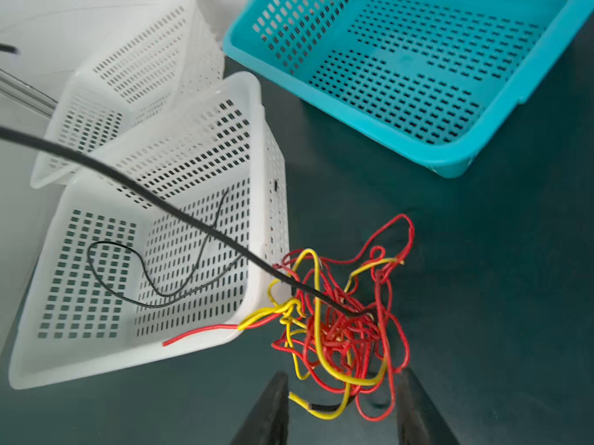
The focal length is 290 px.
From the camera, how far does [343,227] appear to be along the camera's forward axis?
326mm

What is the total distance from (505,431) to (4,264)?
873 millimetres

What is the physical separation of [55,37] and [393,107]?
66.3 centimetres

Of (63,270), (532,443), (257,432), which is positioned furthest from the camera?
(63,270)

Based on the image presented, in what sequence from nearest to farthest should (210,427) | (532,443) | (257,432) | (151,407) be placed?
(257,432), (532,443), (210,427), (151,407)

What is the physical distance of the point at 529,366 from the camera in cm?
19.6

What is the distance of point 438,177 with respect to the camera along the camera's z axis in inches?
11.22

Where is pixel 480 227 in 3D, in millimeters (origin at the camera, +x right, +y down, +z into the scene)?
(169, 4, 247)

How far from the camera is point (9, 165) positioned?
715 mm

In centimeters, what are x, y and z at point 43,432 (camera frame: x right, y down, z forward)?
(-36.5, 28.7, 48.3)

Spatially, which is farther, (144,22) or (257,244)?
(144,22)

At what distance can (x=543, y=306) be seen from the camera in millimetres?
203

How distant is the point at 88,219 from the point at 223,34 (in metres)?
0.384

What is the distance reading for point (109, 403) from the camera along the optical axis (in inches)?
16.88

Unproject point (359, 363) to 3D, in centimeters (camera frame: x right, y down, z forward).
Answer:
(5.3, 10.7, 23.3)

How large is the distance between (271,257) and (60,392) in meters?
0.456

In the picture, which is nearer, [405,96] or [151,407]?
[405,96]

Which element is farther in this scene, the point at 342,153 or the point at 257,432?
the point at 342,153

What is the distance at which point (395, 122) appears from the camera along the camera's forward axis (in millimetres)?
335

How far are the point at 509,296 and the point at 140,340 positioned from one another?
1.460 ft

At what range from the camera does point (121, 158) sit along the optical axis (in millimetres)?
433

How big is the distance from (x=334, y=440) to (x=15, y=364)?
353 millimetres

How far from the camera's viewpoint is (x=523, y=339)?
0.203 meters
